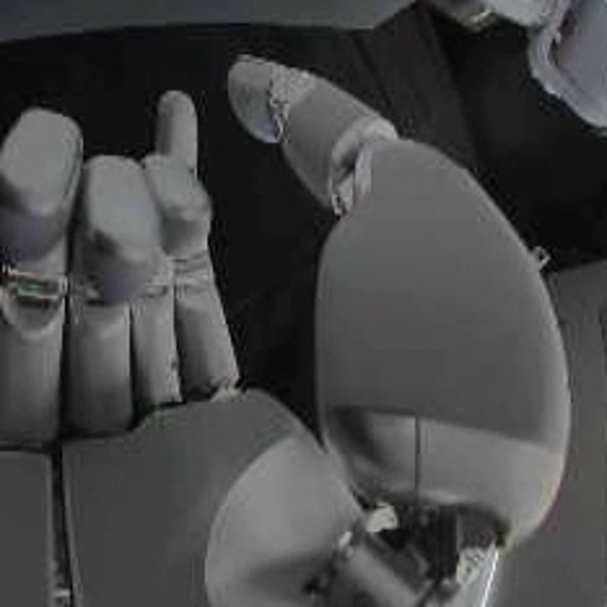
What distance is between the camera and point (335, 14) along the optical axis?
0.53 meters

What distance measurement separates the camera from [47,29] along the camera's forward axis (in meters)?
0.19

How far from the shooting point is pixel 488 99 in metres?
2.35

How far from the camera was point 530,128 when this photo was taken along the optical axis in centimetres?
228.1

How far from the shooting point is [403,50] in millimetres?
1536

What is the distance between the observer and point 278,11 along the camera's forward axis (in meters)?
0.41

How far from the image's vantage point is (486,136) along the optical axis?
247.7 cm
